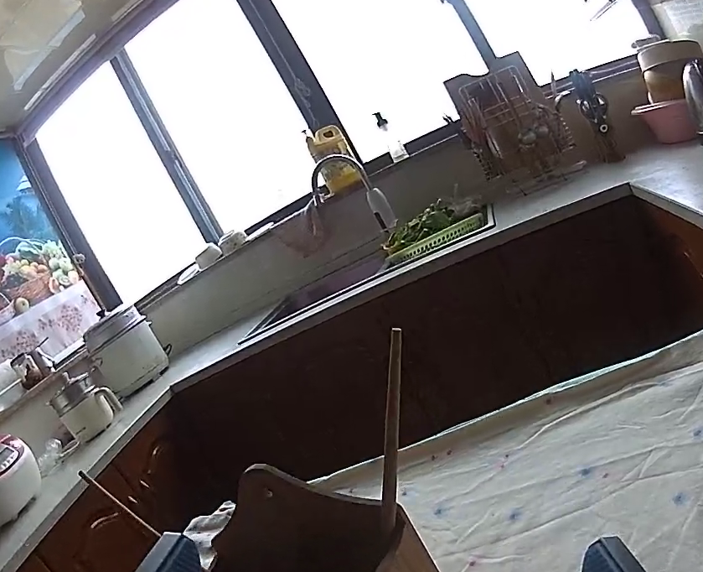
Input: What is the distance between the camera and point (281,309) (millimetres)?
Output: Around 1764 millimetres.
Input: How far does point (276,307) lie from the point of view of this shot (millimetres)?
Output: Around 1802 millimetres.
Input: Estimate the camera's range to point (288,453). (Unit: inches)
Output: Around 60 inches.
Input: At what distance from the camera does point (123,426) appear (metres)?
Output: Around 1.39 metres.
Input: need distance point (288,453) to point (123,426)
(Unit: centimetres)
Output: Around 52 centimetres.
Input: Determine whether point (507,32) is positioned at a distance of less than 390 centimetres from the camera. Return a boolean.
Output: True
